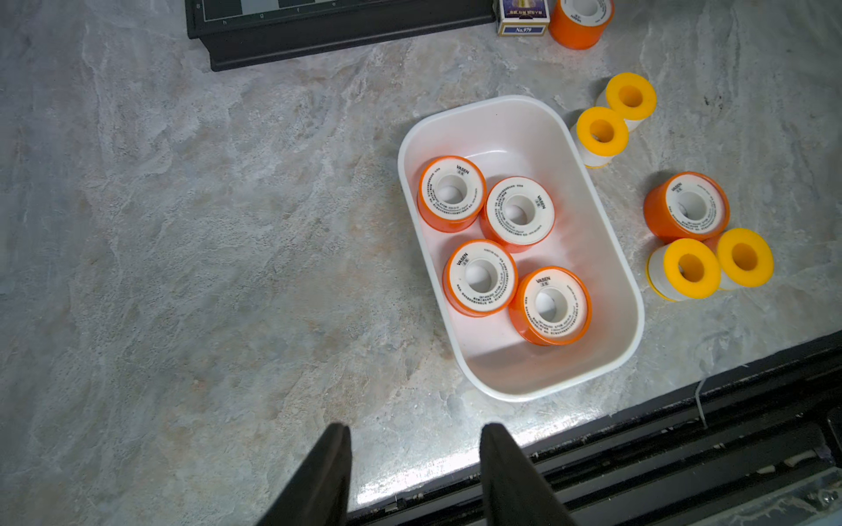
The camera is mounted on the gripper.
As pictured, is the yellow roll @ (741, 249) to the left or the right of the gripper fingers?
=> Right.
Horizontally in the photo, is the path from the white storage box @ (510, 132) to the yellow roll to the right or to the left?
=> Right.
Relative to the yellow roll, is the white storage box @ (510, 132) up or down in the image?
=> Up.
